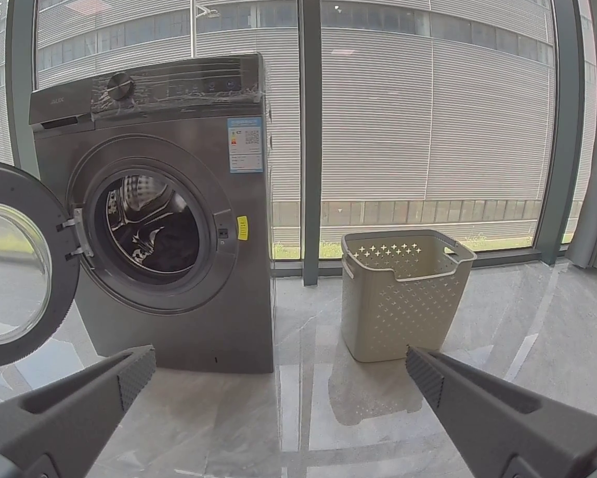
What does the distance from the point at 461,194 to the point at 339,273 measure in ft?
2.408

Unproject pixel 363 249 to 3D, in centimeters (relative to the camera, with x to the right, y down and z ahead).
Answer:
(22.0, 3.6, 90.8)

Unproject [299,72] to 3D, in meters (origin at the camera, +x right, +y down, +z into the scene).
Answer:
(0.015, -0.661, 0.961)

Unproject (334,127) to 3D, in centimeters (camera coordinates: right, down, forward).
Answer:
(15.5, -46.6, 107.5)

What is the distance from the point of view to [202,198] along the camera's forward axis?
1.801ft

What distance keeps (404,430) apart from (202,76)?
929mm

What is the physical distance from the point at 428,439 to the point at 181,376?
2.291 ft

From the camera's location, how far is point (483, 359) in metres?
0.780

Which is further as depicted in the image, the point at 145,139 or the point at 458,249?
the point at 458,249

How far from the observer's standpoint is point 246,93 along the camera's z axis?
0.453m

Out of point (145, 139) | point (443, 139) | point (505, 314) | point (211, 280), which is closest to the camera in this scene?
point (145, 139)

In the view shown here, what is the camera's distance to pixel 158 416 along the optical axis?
596mm

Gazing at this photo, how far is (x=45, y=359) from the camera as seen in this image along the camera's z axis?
0.668m

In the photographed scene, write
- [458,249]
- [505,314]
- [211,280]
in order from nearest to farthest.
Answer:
[211,280] → [458,249] → [505,314]

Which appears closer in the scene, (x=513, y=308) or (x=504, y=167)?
(x=513, y=308)

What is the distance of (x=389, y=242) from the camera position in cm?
91.7

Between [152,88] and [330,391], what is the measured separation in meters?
0.868

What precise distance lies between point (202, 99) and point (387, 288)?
61.7 cm

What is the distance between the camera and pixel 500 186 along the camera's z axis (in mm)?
1247

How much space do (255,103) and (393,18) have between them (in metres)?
0.936

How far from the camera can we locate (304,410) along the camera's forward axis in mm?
662

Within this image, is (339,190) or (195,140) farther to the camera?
(339,190)

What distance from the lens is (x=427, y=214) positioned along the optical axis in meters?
1.277
